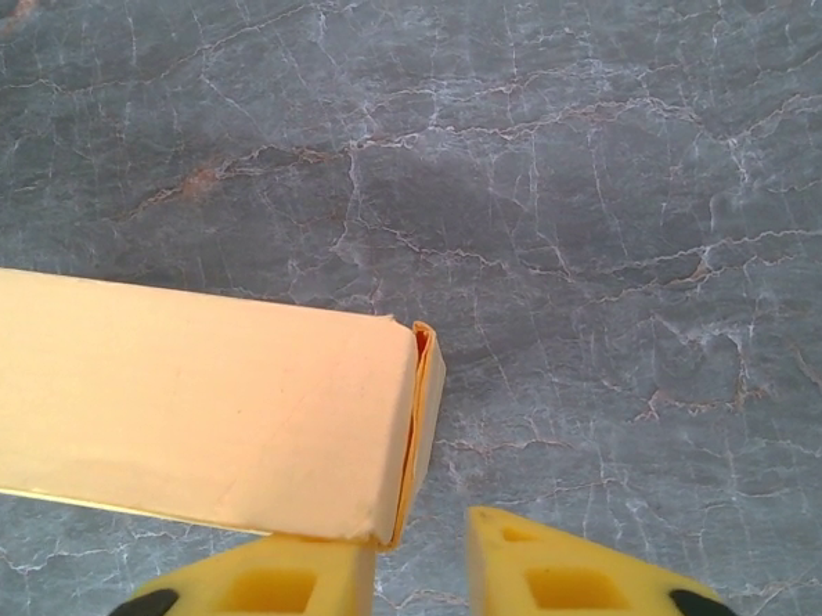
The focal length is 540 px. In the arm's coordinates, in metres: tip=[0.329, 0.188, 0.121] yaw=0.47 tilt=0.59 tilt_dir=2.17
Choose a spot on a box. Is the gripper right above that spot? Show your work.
Box: at (180, 402)
Where the gripper would land: (445, 463)
Offset right in the picture ~ -0.040 m
Offset up in the picture ~ 0.023 m
Picture right, in the arm's axes = (cos(yaw), sin(yaw)) = (cos(0.47), sin(0.47)) = (0.892, 0.453)
Picture up, in the arm's axes = (-sin(yaw), cos(yaw)) = (-0.453, 0.892)
Move = offset right * picture right + offset up * picture up = -0.040 * (0.892, 0.453) + 0.023 * (-0.453, 0.892) = (-0.046, 0.002) m
Goal = tip + move = (0.329, 0.188) + (-0.046, 0.002) = (0.283, 0.190) m
Distance to move = sqrt((-0.046)**2 + 0.002**2) = 0.046 m
Lined up (within 0.02 m)? 0.046 >= 0.02, so no
